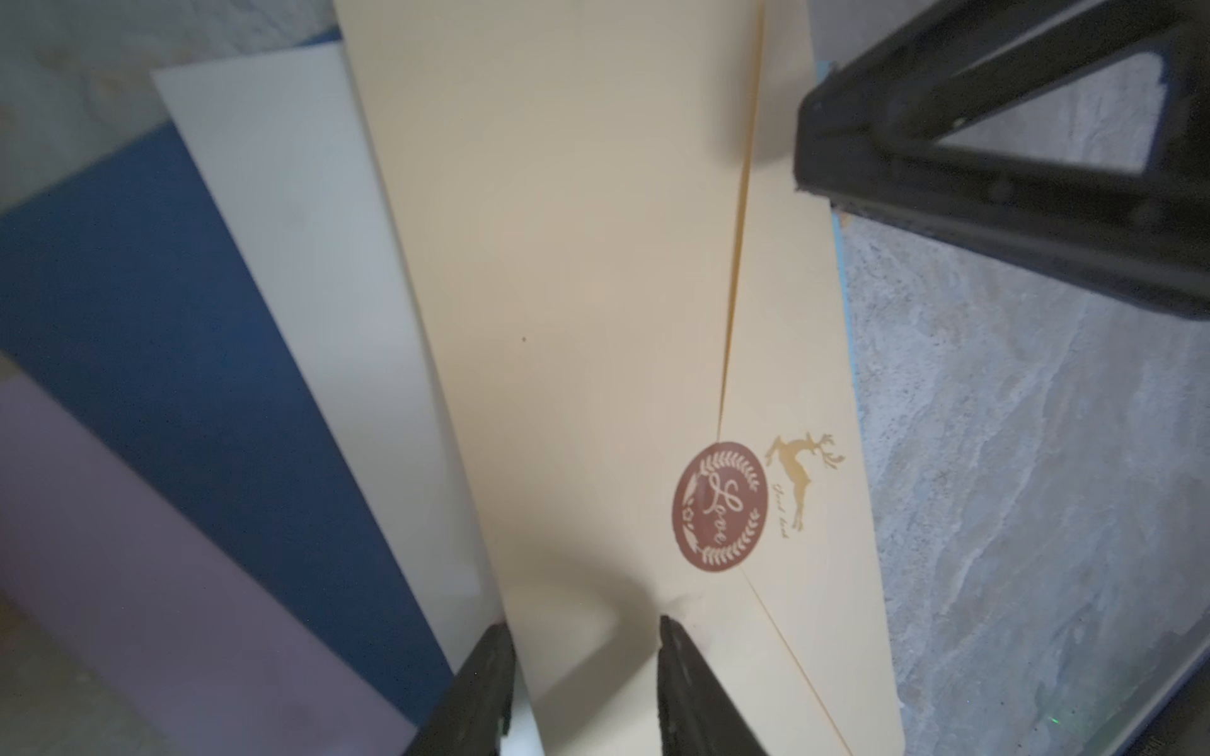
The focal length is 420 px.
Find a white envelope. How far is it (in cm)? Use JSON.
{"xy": [315, 261], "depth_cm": 7.5}
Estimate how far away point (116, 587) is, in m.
0.071
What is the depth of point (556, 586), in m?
0.097
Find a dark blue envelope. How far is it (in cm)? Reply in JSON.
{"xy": [195, 326], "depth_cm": 7.1}
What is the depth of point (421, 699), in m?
0.092
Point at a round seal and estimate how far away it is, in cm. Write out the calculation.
Location: (720, 506)
Endpoints: (717, 571), (723, 442)
Apparent span = sqrt((723 - 717)^2 + (571 - 442)^2) = 129 px
True span: about 3.2 cm
Distance = focal length * true span / apparent span = 420 * 3.2 / 129 = 10.4 cm
